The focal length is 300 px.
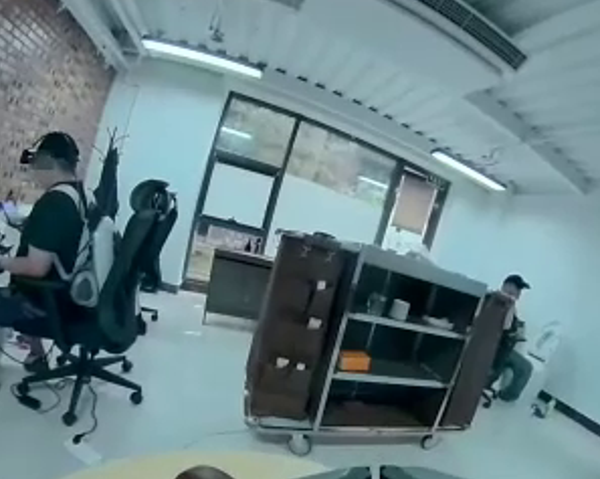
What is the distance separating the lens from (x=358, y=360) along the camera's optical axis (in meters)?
1.37

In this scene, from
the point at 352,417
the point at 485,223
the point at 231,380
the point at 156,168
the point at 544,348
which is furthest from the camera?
the point at 485,223

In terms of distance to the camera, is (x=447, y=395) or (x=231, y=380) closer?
(x=447, y=395)

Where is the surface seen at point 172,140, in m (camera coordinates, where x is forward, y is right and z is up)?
(3.986, -1.600, 1.267)

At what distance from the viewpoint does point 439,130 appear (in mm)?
3819

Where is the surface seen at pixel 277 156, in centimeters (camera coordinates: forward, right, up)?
(442.7, -31.9, 114.1)

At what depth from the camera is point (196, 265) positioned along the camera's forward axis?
4.26 m

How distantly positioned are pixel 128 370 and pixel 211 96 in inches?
137.07

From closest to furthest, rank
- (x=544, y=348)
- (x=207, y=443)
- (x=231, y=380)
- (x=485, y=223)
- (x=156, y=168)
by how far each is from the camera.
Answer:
(x=207, y=443), (x=231, y=380), (x=544, y=348), (x=156, y=168), (x=485, y=223)

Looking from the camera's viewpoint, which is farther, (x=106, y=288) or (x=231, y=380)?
(x=231, y=380)

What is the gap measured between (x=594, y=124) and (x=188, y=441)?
12.951 ft

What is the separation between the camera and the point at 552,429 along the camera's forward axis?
72.67 inches

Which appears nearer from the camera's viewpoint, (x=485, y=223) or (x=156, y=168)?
(x=156, y=168)

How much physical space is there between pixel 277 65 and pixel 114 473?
168.02 inches

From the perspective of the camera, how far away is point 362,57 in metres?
3.05

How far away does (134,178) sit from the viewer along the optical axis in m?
3.87

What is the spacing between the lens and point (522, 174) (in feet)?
12.24

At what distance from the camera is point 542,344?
2.73 metres

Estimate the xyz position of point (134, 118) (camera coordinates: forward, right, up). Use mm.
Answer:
(3839, -2065, 1552)

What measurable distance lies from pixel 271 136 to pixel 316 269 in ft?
11.59

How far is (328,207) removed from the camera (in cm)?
454.3

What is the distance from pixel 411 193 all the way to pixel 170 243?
3.44 m

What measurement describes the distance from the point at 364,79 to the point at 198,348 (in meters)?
3.25
